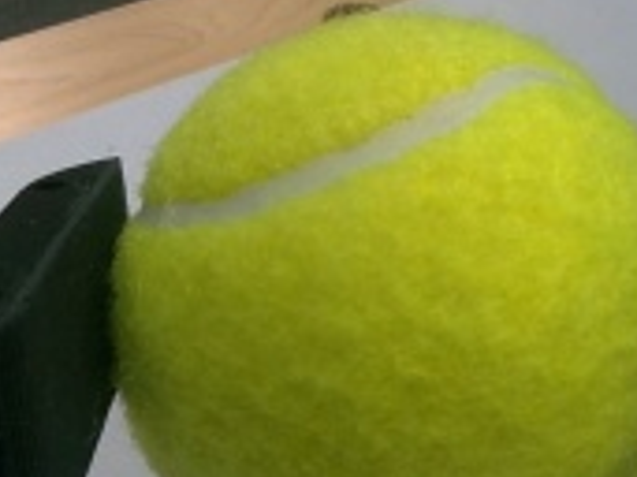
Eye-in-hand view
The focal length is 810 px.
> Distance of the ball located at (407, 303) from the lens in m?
0.061 metres
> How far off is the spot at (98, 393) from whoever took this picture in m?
0.091 metres
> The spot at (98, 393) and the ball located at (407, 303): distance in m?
0.045 metres
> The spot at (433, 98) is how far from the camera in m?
0.067 metres
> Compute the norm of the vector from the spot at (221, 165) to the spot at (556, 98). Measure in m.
0.029 metres
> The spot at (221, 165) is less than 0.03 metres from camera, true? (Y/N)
N
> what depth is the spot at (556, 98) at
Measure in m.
0.070 metres
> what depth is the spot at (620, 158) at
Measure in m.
0.071 metres
